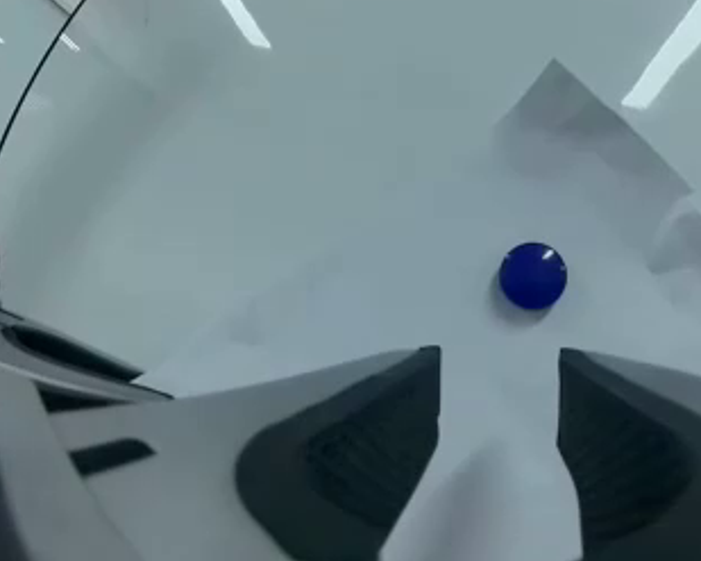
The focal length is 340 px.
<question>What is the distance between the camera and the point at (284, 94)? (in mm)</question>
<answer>~220 millimeters</answer>
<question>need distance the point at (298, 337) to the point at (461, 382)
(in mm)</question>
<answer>~84 millimeters</answer>
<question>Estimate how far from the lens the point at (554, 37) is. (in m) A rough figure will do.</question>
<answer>~0.14 meters</answer>
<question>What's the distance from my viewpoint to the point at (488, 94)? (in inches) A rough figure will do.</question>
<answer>~6 inches</answer>
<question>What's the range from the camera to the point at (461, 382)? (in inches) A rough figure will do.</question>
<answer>~6 inches</answer>
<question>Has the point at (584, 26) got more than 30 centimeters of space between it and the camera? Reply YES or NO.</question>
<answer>NO</answer>
